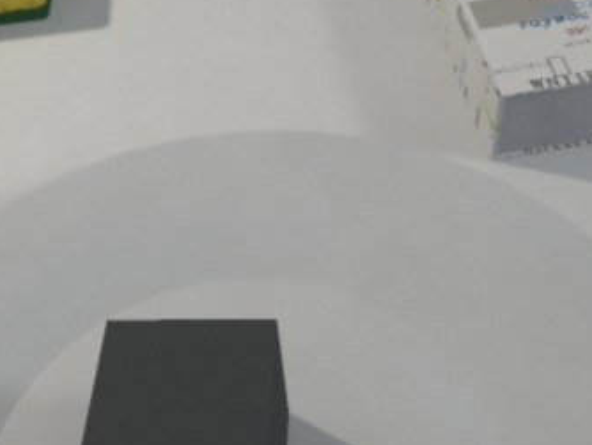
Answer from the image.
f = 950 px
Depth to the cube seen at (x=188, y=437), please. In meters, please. about 0.228 meters
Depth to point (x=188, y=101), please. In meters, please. about 0.395 meters
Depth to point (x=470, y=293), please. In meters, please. about 0.305 meters
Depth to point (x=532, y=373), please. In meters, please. about 0.284 meters
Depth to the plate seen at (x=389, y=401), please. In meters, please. about 0.285 meters
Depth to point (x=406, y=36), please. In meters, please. about 0.414 meters
